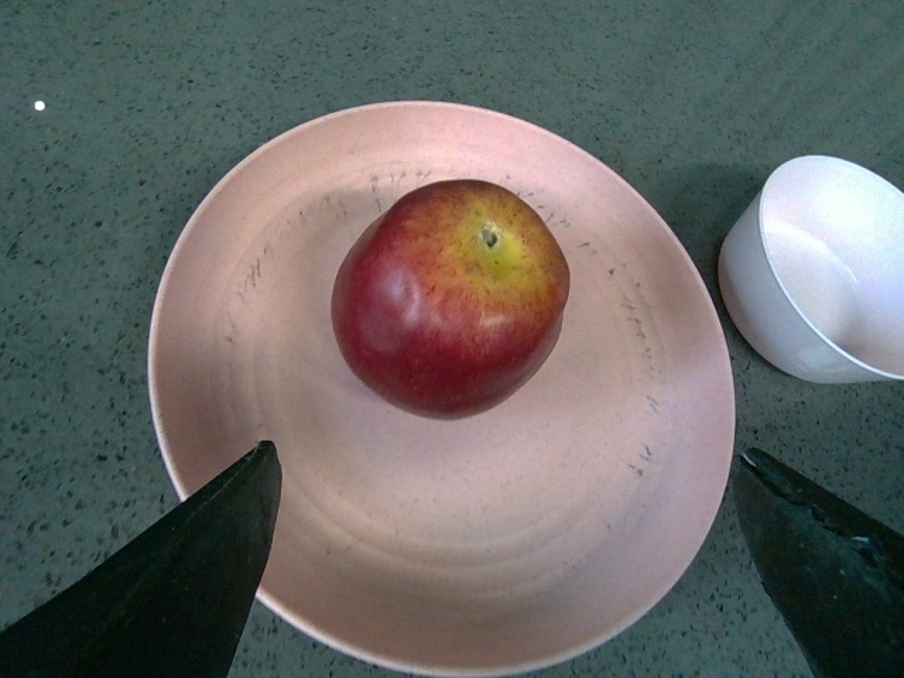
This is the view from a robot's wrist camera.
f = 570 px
Question: Where would you grab the bowl at pixel (811, 257), its left or right side, to pull it in toward the middle of the image? Answer in JSON.
Answer: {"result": "left"}

Question: Assuming x increases rightward, does the bowl at pixel (811, 257) have a smaller x-coordinate than the image's centre pixel? Answer in JSON.
Answer: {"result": "no"}

